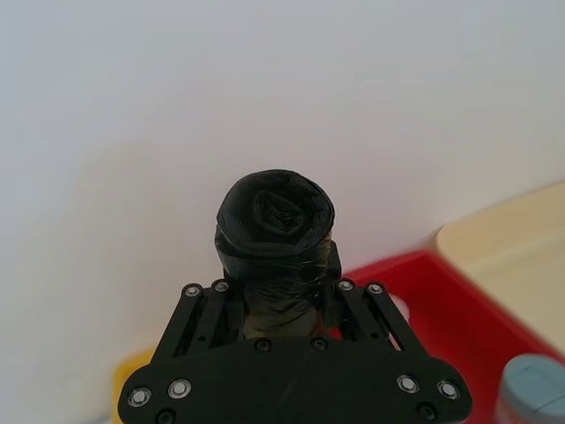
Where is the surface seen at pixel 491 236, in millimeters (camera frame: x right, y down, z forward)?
(280, 33, 529)

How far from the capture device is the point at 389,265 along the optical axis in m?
0.45

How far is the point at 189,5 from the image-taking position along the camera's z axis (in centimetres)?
26.9

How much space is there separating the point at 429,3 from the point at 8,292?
1.385 ft

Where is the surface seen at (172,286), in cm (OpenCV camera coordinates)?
(-10.1, 6.8, 35.2)

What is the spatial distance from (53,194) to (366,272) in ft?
1.06

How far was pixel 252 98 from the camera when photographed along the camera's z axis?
0.32 m

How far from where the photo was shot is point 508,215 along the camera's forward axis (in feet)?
1.73

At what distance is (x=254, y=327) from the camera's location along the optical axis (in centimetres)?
16.4

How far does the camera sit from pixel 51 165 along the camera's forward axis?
0.27 m

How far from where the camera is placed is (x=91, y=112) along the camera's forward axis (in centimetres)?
26.5

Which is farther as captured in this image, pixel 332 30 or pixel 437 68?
pixel 437 68

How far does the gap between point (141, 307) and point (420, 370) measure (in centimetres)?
29.6

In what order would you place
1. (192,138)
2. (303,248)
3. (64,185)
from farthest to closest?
(192,138) → (64,185) → (303,248)

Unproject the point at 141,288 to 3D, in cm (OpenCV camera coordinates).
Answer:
(-12.4, 6.8, 33.9)

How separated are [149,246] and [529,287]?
1.550ft

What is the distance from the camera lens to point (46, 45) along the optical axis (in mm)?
238

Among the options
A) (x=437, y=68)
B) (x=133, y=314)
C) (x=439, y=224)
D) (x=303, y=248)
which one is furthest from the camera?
(x=439, y=224)

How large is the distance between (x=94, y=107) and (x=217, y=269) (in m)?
0.18

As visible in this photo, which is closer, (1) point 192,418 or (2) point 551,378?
(1) point 192,418

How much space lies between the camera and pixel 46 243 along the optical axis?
28.6cm

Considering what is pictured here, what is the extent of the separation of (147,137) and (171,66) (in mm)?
55

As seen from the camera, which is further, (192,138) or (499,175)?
(499,175)
